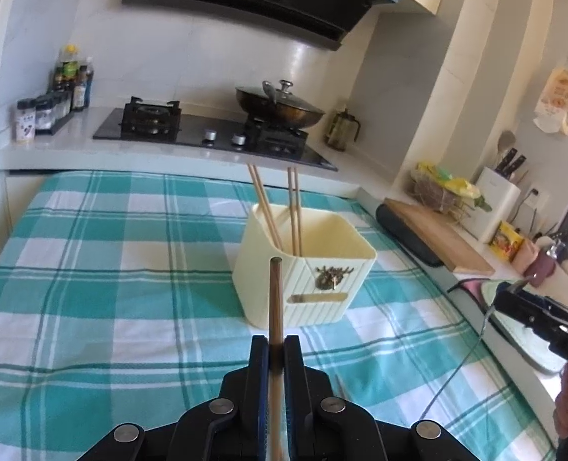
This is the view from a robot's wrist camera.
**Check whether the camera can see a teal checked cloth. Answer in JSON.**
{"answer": true}

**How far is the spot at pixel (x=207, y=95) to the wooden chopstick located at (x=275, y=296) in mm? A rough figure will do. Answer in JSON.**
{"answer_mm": 1205}

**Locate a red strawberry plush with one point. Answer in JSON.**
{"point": null}

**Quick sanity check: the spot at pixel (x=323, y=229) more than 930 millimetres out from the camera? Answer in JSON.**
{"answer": false}

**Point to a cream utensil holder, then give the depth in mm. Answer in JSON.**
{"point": [305, 281], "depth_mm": 367}

